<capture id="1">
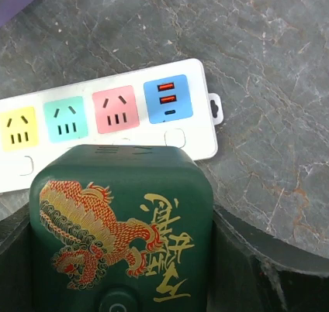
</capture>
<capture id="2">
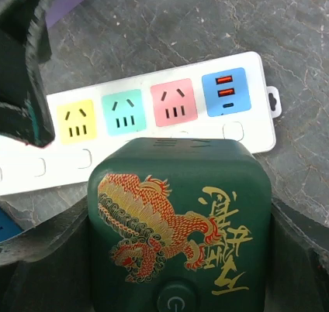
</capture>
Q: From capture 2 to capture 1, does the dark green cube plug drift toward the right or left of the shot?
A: left
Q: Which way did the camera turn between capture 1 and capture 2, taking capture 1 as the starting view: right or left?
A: left
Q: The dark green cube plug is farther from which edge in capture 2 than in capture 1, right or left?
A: left
